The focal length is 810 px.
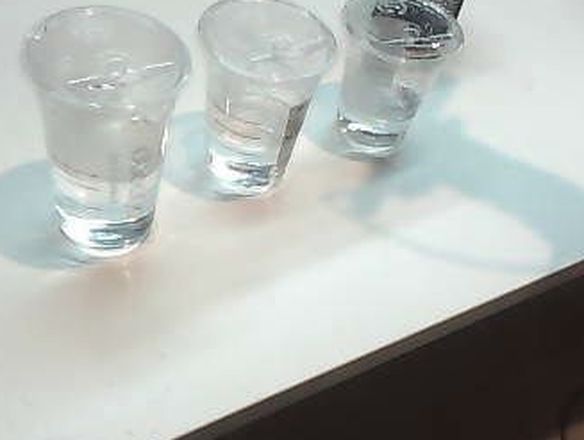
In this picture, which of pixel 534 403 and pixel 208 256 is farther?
pixel 534 403

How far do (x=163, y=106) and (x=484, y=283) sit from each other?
285 mm

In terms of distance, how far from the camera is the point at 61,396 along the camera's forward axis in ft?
1.60

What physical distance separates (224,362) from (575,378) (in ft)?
3.48

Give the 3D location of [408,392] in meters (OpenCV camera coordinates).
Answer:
(0.191, 0.284, 1.326)

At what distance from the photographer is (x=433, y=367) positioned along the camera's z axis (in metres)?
1.37

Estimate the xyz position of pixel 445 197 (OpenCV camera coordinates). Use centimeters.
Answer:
(12.7, -1.8, 67.3)

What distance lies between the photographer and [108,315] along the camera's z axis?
20.98 inches

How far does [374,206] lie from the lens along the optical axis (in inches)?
25.62

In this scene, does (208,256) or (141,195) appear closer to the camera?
(141,195)

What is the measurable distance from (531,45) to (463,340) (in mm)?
691

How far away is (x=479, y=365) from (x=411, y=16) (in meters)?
0.88

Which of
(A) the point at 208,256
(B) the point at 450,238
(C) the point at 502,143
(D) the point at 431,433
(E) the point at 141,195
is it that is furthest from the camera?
(D) the point at 431,433

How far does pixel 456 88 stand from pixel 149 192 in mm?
366

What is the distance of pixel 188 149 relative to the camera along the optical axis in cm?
65.4

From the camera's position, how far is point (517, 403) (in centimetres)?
135.6

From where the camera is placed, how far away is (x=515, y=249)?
2.123ft

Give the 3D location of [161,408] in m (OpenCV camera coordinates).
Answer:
(-0.080, 0.116, 0.495)

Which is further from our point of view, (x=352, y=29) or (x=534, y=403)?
(x=534, y=403)

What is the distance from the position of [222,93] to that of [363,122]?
14.7 cm

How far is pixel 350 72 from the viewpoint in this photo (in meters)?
0.64

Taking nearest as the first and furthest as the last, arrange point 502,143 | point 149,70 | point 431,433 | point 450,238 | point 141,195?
point 149,70 → point 141,195 → point 450,238 → point 502,143 → point 431,433

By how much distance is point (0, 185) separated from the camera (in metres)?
0.59
